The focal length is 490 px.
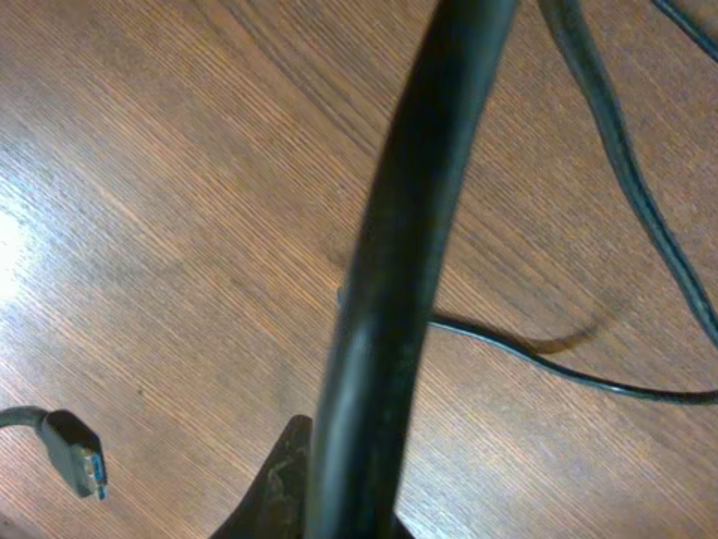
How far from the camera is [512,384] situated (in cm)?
27.0

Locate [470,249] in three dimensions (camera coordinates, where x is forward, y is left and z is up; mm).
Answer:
(258, -57, 11)

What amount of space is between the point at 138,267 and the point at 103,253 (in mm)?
20

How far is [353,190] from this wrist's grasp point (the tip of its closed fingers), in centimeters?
17.4

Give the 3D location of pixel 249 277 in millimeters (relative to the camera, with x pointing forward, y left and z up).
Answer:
(257, 59, -4)

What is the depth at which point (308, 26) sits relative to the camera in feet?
0.784

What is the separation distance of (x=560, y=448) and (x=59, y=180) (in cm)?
30.9

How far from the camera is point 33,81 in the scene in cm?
23.8

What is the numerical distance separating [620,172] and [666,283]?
0.064m

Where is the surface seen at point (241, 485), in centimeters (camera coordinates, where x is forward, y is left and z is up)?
(27.6, 6.8, -12.5)

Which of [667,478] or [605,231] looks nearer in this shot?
[605,231]

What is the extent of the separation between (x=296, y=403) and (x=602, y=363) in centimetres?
16.7

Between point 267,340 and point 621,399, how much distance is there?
19.6cm

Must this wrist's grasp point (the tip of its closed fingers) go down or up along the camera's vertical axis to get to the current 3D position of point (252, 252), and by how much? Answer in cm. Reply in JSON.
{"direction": "up", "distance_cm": 4.3}

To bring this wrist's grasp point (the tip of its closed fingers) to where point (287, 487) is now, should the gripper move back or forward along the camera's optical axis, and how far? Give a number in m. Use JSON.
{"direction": "back", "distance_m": 0.030}

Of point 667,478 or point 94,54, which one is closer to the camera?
point 94,54

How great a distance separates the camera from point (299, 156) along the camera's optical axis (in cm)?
24.8

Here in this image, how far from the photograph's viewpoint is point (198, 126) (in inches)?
9.63

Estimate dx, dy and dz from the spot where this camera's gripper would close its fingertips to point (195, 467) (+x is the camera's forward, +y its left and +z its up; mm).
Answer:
(179, 88, -81)

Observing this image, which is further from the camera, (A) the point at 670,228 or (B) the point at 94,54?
(A) the point at 670,228

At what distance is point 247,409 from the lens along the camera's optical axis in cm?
26.9

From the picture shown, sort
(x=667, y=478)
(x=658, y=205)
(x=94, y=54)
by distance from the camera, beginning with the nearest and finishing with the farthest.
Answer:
(x=94, y=54) → (x=658, y=205) → (x=667, y=478)

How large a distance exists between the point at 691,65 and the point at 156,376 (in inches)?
12.60

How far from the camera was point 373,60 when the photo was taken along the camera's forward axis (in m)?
0.242

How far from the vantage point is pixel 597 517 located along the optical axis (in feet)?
0.930

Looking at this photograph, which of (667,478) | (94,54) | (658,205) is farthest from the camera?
(667,478)

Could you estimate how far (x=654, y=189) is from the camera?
256 millimetres
